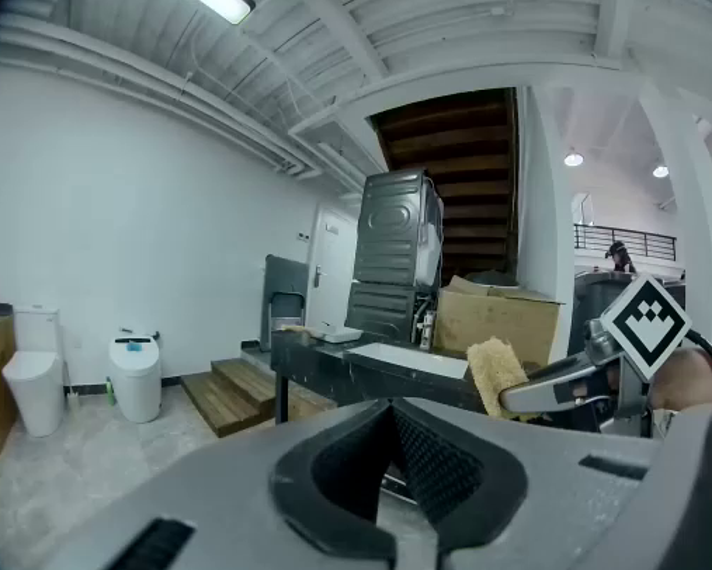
Prompt: If you measured straight from point (x=219, y=202) to the scrubber at (x=495, y=372) with a ruler, what would you get, in cm? Just the number.
Response: 263

Prompt: Say how far point (x=219, y=155) is from point (x=222, y=421). (in cm) Just the number.
Response: 248

Prompt: Would you say the scrubber at (x=495, y=372) is behind point (x=222, y=421), depth-wise, from the camera's view?
Response: no

Prompt: Please compare point (x=257, y=211) and point (x=451, y=157) and say which is nearer to the camera.
Response: point (x=451, y=157)

Prompt: camera to point (x=493, y=115) distance pls
(in cm) Just the number.
Response: 132

